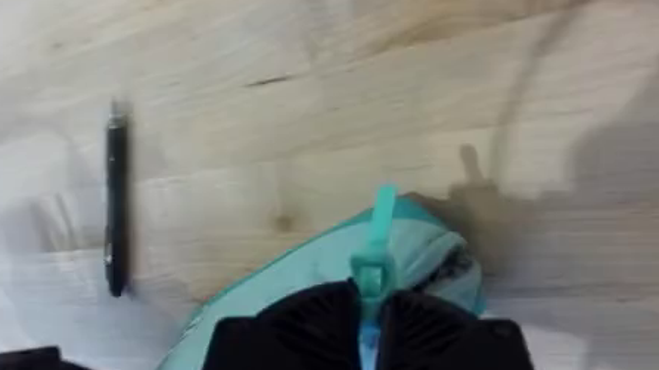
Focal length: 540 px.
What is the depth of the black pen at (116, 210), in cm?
39.5
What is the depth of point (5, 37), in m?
0.397
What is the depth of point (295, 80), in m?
0.309
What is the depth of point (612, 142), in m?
0.250
